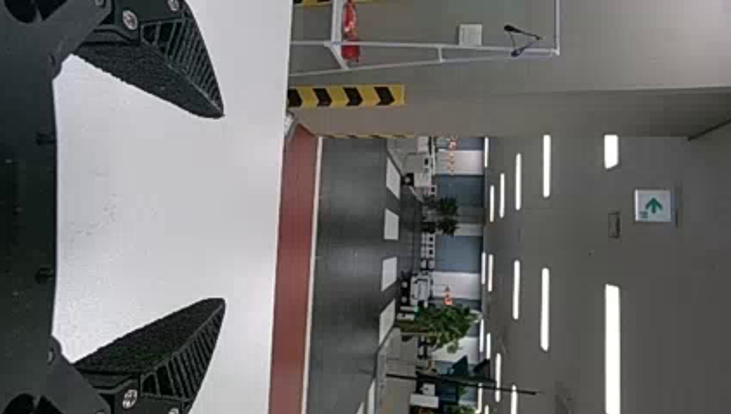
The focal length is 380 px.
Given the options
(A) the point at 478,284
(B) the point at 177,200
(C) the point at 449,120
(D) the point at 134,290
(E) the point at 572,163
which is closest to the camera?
(D) the point at 134,290

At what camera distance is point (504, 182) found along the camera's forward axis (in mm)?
9501

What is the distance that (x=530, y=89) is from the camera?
79.37 inches

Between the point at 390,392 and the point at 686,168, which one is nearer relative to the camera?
the point at 686,168

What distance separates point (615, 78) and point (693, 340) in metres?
1.872

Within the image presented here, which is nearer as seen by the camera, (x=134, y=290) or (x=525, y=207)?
(x=134, y=290)

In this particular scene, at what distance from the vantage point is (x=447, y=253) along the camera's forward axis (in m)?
10.456

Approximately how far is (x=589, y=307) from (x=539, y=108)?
3066 millimetres

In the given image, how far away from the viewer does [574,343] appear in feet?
15.285

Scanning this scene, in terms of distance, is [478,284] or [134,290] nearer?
[134,290]

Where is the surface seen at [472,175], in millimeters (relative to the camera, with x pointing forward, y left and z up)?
(10535, -2998, 878)

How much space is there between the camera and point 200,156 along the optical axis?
15.34 inches

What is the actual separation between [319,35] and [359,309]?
3505 mm

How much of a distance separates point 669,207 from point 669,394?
1.362 metres

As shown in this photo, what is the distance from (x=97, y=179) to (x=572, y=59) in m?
2.286

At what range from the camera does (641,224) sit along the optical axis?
314.5 cm

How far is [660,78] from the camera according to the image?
6.162ft

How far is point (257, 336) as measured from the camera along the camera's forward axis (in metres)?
0.520

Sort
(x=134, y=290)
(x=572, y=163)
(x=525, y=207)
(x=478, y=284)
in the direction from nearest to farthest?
(x=134, y=290) < (x=572, y=163) < (x=525, y=207) < (x=478, y=284)

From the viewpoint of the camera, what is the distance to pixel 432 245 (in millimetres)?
10585

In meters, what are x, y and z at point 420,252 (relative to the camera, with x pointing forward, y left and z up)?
(10.778, -1.566, -1.290)

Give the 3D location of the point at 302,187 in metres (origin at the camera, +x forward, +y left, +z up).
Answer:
(2.848, 0.476, 0.144)

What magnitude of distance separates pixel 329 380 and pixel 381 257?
2995 mm
